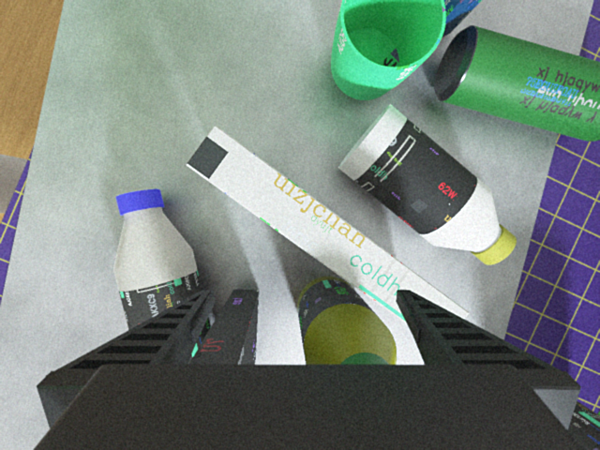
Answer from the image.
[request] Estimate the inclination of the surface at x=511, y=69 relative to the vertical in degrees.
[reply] 75
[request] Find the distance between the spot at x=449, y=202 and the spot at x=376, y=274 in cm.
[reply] 9.0
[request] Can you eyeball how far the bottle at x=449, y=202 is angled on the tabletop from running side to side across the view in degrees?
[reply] 39
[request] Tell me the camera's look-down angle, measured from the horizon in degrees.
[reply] 86
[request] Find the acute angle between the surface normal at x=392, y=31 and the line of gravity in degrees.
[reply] 84
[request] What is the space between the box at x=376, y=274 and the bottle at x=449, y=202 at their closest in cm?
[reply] 3.2
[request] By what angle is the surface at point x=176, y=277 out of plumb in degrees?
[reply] 45
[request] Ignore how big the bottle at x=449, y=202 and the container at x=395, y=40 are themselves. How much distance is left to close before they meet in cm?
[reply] 1.2
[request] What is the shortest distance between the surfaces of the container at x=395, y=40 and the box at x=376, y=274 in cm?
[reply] 8.9
